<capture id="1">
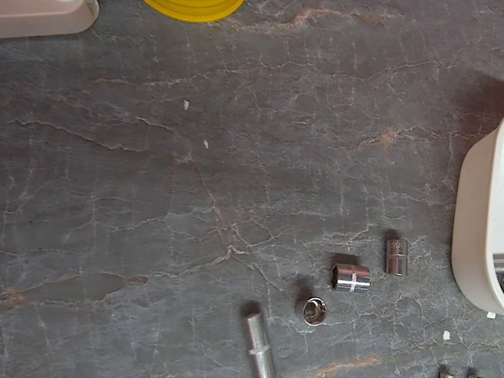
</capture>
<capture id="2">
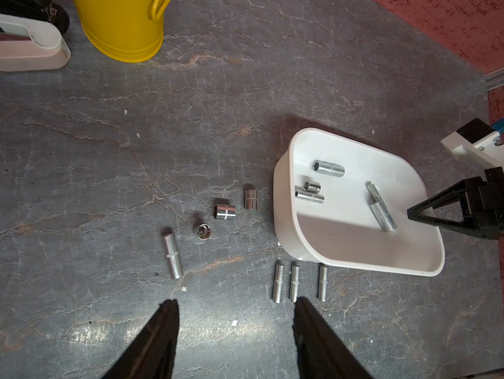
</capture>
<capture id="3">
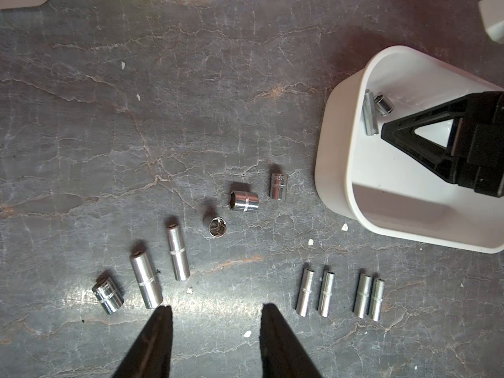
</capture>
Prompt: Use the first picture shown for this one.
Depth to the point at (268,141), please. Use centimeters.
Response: Approx. 29.4 cm

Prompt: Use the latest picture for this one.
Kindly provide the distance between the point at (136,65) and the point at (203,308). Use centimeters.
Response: Approx. 23.2 cm

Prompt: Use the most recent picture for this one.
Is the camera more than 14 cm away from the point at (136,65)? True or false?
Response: True

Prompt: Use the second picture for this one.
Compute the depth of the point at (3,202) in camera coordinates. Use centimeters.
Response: Approx. 18.7 cm

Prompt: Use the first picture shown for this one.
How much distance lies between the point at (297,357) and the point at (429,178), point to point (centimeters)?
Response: Approx. 17.4 cm

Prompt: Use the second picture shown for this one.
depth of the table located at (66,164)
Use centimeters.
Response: Approx. 21.3 cm

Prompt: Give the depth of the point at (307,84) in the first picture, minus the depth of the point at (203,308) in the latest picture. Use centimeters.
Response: 5.4 cm

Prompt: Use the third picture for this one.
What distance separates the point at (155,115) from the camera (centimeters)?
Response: Approx. 22.1 cm

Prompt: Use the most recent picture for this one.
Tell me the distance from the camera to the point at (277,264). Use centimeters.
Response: Approx. 28.3 cm

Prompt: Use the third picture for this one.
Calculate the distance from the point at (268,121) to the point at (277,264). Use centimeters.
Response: Approx. 14.7 cm

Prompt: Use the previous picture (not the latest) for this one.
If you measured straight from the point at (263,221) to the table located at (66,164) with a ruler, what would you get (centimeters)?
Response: Approx. 24.6 cm

